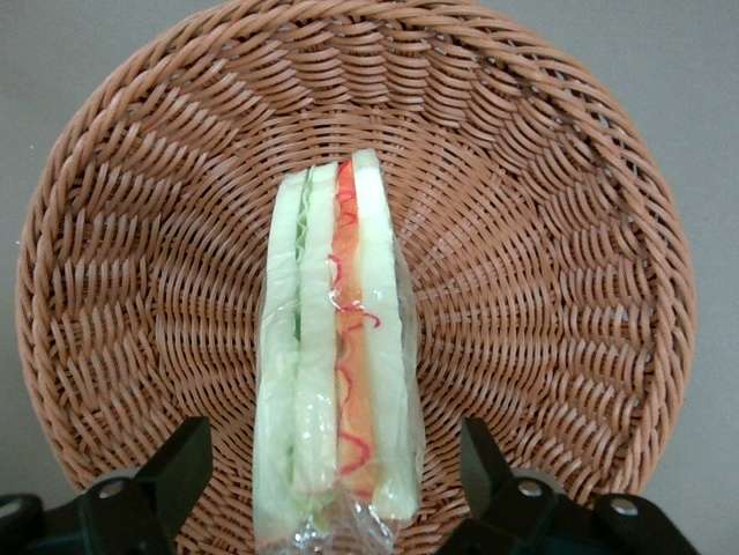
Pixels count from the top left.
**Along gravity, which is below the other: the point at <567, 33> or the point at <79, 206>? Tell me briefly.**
It's the point at <567, 33>.

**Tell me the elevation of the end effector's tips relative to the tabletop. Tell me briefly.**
I'd estimate 9 cm.

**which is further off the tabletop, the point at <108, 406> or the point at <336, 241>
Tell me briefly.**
It's the point at <336, 241>.

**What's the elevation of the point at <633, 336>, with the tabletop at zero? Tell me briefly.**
Its height is 5 cm.

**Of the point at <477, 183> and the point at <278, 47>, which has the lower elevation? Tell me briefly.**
It's the point at <477, 183>.

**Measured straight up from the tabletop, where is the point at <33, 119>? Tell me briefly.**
It's 0 cm up.

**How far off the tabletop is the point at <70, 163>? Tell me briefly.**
Its height is 6 cm.

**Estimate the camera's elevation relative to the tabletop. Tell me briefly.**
It's 24 cm up.

